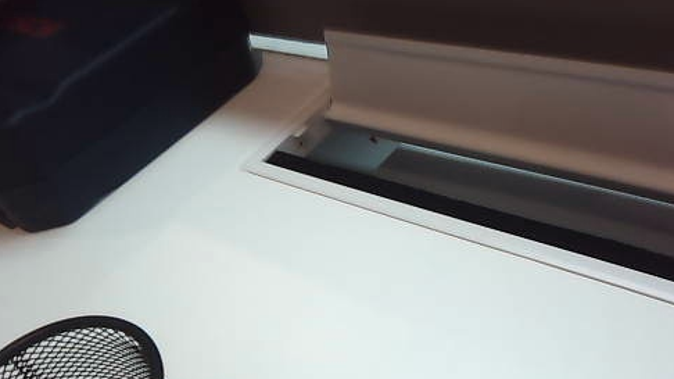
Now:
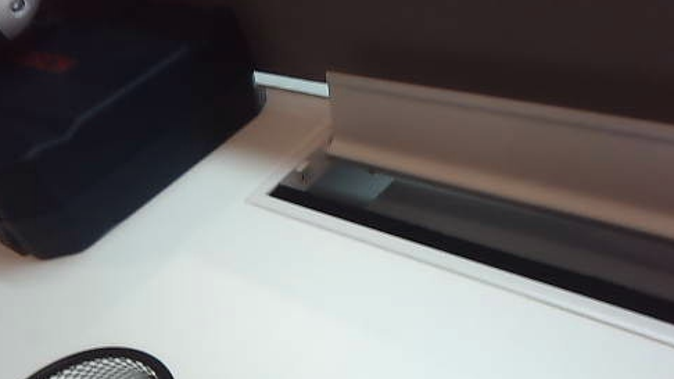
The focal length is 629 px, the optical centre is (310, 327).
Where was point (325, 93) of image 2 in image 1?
[324, 55]
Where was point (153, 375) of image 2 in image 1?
[136, 345]
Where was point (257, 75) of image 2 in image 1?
[253, 38]
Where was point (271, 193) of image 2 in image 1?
[267, 160]
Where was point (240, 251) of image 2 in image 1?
[235, 221]
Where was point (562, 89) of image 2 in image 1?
[576, 41]
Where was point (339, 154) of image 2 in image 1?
[338, 118]
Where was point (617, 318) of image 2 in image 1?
[638, 283]
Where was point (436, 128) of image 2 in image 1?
[441, 87]
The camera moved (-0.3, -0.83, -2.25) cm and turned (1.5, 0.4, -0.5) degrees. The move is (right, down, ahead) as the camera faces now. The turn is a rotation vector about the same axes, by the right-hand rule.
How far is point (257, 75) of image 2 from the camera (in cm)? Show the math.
Same point in image 1: (253, 38)
Lens distortion: small
With the camera's turn undone = (253, 38) rotated by (-1.5, -0.4, 0.5) degrees = (252, 57)
Parallax in y = 57 - 75 = -18 px
Pixels from centre = 57 - 327 = -270 px
Depth = (focal length · move down - pixels from centre · move ahead) / parallax = (629 · (-0.83) - (-270) · (-2.25)) / (-18) = (-522.07 - 607.5) / (-18) = -1129.57 / (-18) = 62.8 cm
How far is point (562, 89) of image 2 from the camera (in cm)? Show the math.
Same point in image 1: (576, 41)
Lens distortion: small
With the camera's turn undone = (576, 41) rotated by (-1.5, -0.4, 0.5) degrees = (570, 64)
Parallax in y = 64 - 89 = -25 px
Pixels from centre = 64 - 327 = -263 px
Depth = (focal length · move down - pixels from centre · move ahead) / parallax = (629 · (-0.83) - (-263) · (-2.25)) / (-25) = (-522.07 - 591.75) / (-25) = -1113.82 / (-25) = 44.6 cm
